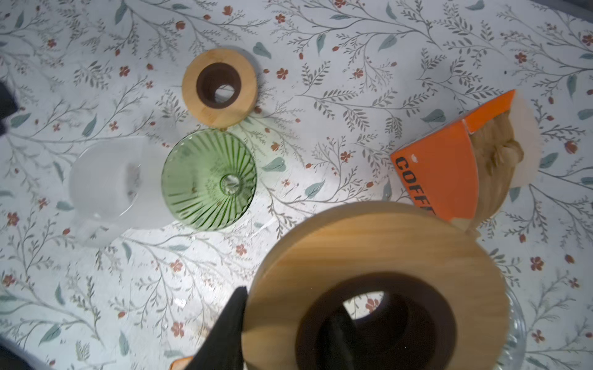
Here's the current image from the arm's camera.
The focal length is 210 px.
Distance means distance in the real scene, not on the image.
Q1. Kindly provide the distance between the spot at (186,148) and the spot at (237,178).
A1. Around 8.4 centimetres.

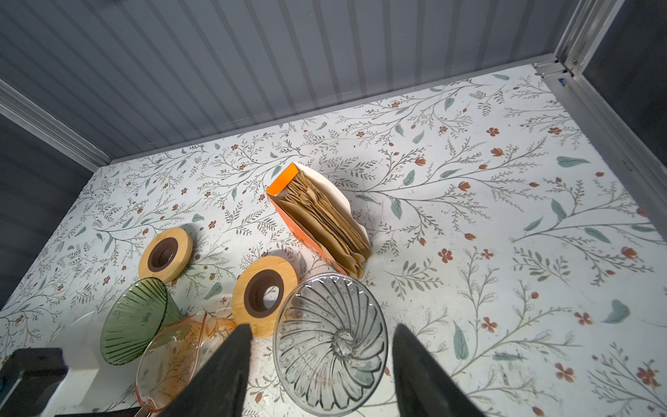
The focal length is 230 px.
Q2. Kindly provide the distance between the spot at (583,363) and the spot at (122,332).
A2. Around 51.9 centimetres.

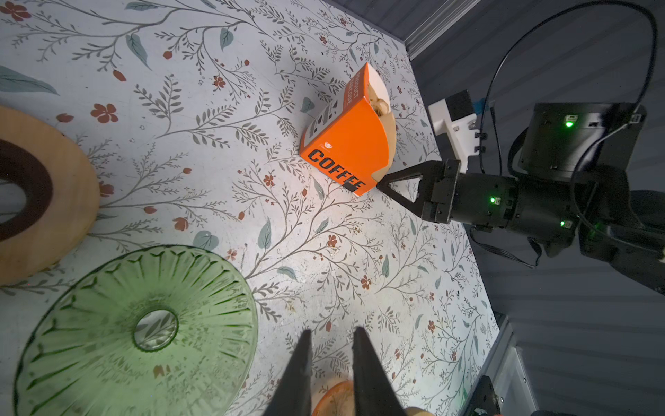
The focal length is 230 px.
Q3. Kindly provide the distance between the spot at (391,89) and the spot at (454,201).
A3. Around 33.6 centimetres.

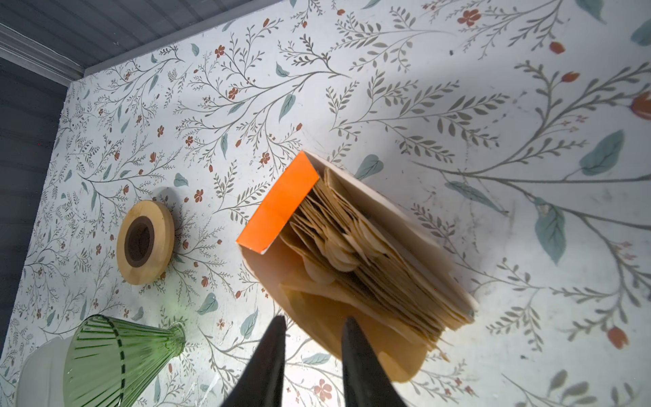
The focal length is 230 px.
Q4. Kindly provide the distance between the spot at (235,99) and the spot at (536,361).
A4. Around 35.7 centimetres.

